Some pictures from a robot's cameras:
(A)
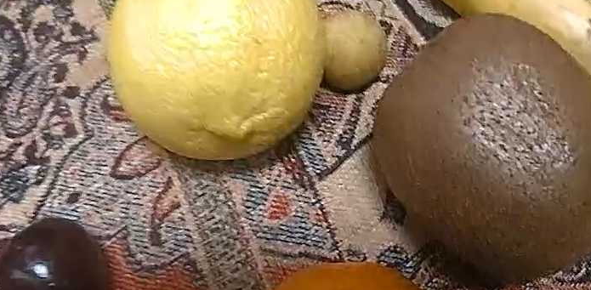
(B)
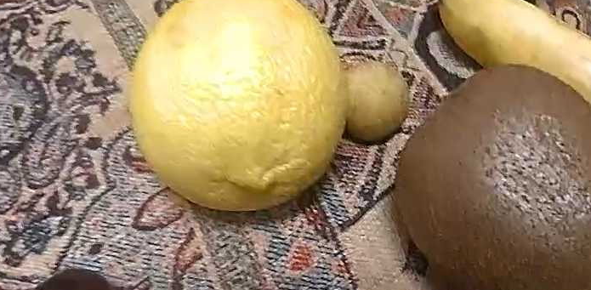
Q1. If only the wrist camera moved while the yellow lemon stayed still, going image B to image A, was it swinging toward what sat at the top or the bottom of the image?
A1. the bottom

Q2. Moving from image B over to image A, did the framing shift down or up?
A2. down

